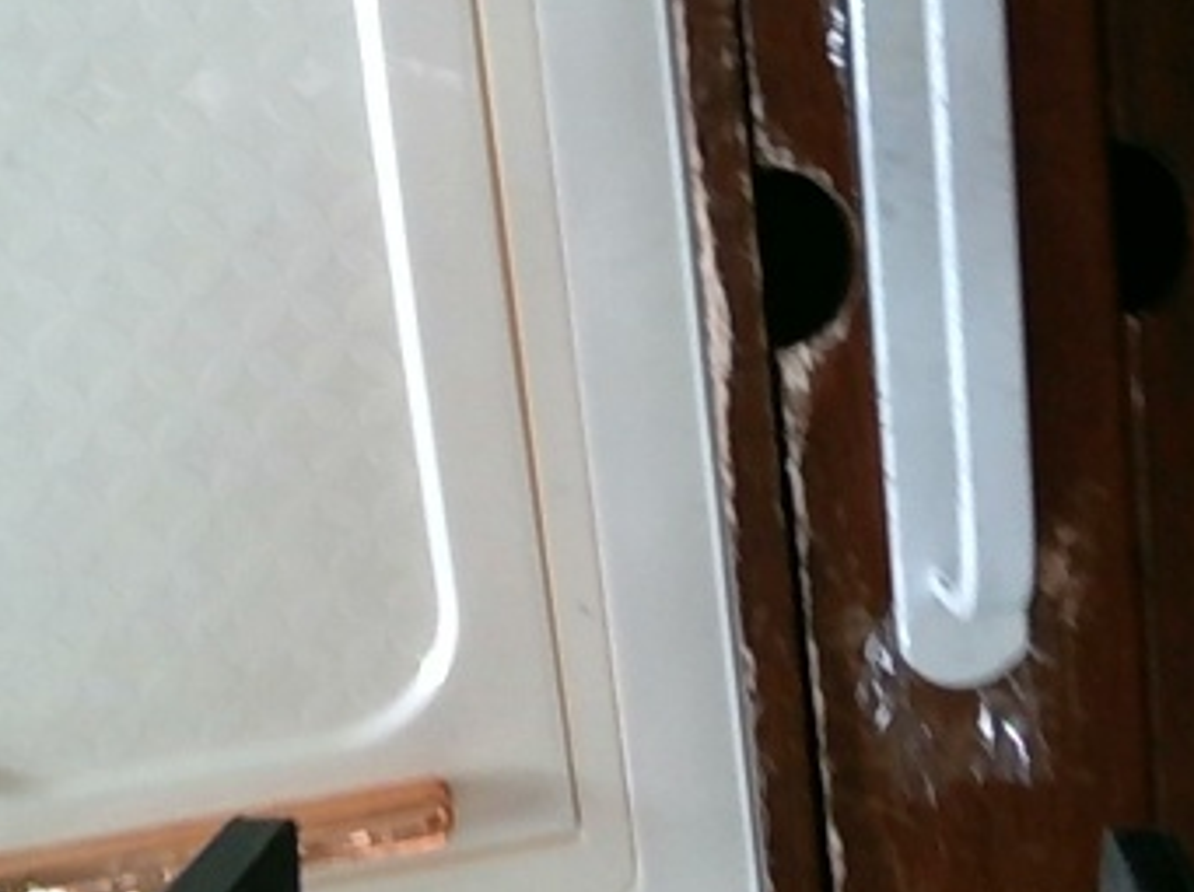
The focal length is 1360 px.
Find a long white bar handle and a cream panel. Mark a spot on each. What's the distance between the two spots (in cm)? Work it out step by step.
Long white bar handle: at (926, 201), depth ≈ 28.4 cm
Cream panel: at (120, 285), depth ≈ 28.1 cm
Offset in the image plane ≈ 16.8 cm
Depth offset = 28.4 - 28.1 = 0.3 cm
Distance = sqrt(offset in the image plane^2 + depth offset^2) = sqrt(16.8^2 + 0.3^2) = 16.8 cm
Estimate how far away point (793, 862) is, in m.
0.303
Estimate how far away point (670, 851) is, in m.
0.315
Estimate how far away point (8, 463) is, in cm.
28.3
